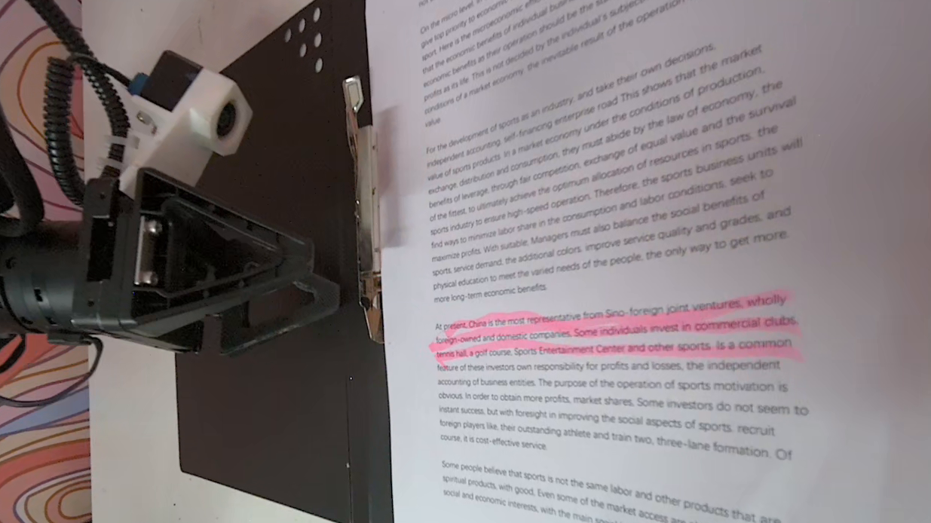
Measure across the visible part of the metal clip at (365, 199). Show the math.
Actual size ≈ 14.6 cm
Edges: (356, 76), (377, 342)
Size in pixels = √((377 - 356)² + (342 - 76)²) = 267 px
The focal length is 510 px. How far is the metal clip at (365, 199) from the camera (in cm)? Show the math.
Depth = focal length × actual size / size in pixels = 510 × 14.6 / 267 = 27.9 cm
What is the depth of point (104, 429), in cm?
60.9
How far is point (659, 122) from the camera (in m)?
0.19
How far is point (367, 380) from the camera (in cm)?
29.6
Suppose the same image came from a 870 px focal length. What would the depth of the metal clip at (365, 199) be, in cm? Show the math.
Depth = focal length × actual size / size in pixels = 870 × 14.6 / 267 = 47.6 cm
